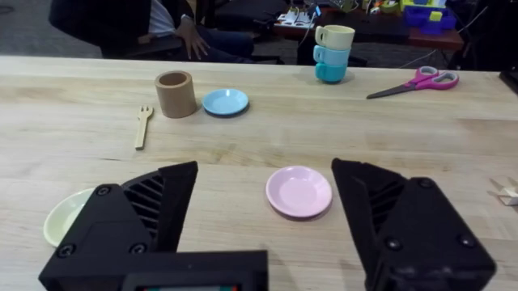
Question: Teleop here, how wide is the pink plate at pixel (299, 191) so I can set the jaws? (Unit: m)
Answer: 0.080 metres.

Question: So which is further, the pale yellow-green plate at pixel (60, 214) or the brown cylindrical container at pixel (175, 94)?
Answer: The brown cylindrical container.

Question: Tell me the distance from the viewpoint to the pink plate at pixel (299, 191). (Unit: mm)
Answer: 363 millimetres.

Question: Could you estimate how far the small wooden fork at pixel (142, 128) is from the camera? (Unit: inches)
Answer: 18.4 inches.

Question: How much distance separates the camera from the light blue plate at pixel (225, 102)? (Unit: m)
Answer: 0.519 metres.

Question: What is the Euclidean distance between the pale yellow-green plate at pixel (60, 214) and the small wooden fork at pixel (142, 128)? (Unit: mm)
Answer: 173 millimetres.

